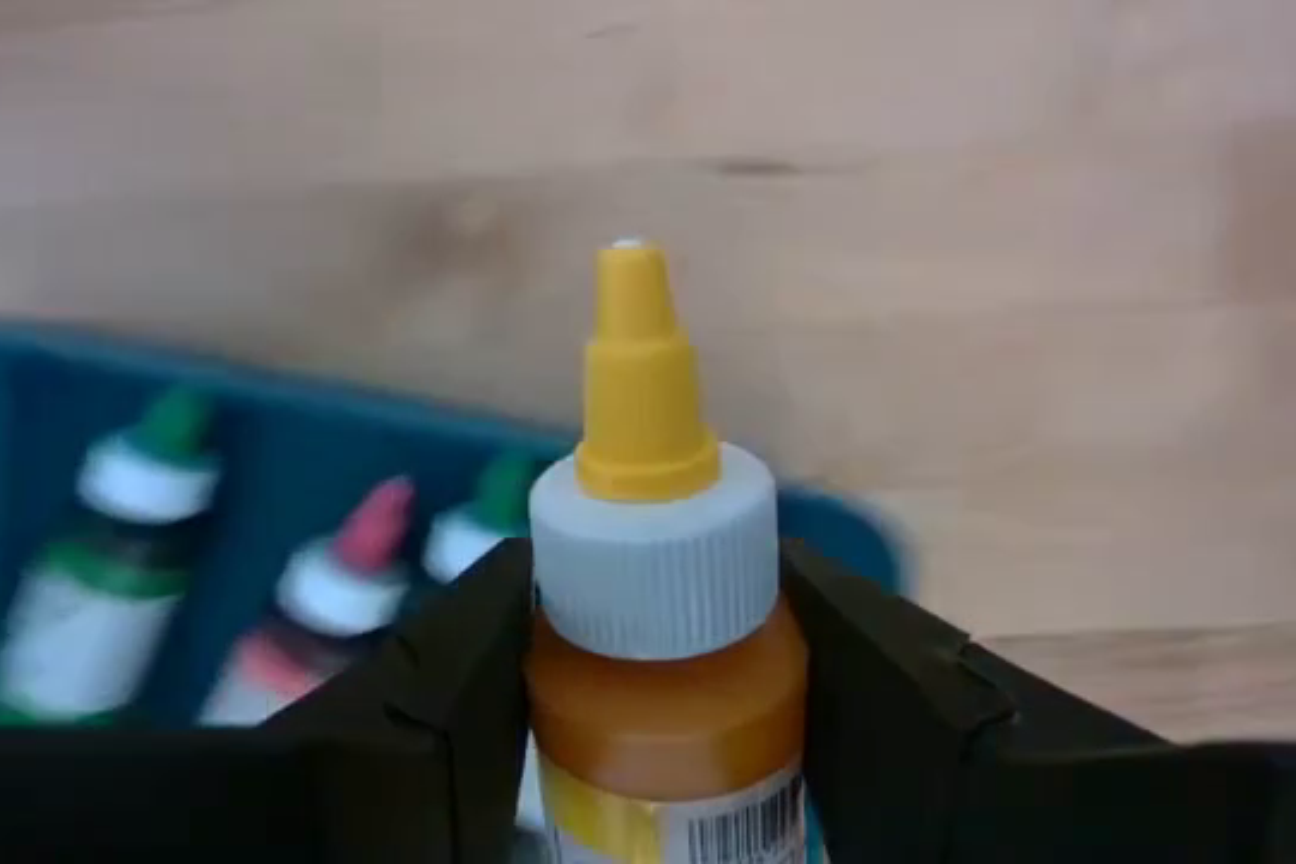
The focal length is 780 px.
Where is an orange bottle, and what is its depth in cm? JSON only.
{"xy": [666, 663], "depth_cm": 8.2}
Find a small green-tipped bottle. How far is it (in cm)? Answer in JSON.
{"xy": [106, 579], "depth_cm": 20.5}
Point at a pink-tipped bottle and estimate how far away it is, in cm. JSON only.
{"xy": [342, 589], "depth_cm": 20.6}
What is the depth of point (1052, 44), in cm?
20.4
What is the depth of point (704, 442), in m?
0.086
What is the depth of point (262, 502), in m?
0.229
